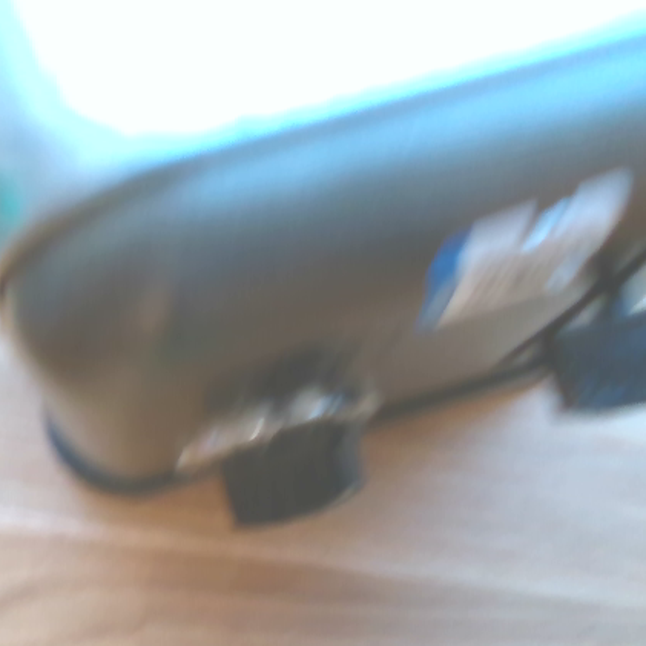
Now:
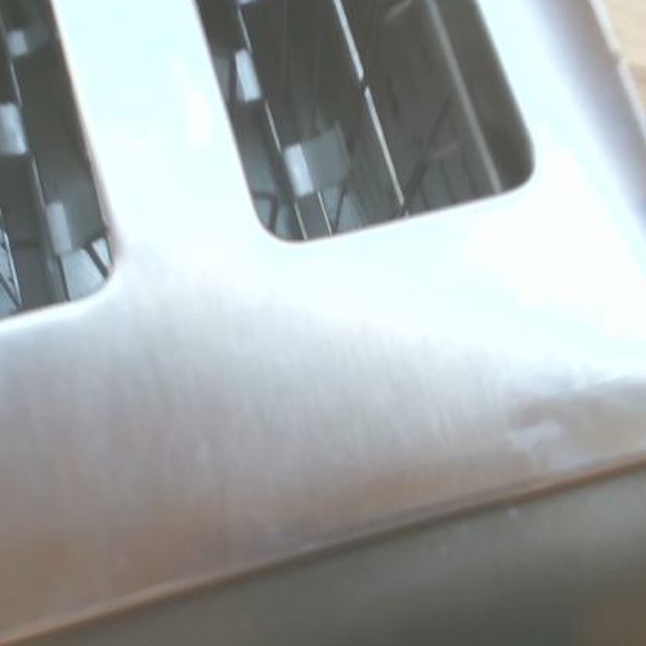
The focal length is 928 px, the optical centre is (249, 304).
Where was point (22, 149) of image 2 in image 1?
out of view
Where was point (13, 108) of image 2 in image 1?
out of view
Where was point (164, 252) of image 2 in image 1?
out of view
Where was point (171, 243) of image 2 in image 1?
out of view
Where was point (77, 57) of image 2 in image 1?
out of view
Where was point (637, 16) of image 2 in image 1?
out of view
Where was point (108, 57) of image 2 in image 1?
out of view
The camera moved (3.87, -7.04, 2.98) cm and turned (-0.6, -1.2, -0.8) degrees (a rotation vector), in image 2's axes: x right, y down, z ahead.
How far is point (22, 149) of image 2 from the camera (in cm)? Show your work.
Match in image 1: out of view, so can't triangulate
Estimated depth ≈ 21.2 cm
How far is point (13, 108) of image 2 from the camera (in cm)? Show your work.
Match in image 1: out of view, so can't triangulate
Estimated depth ≈ 21.5 cm
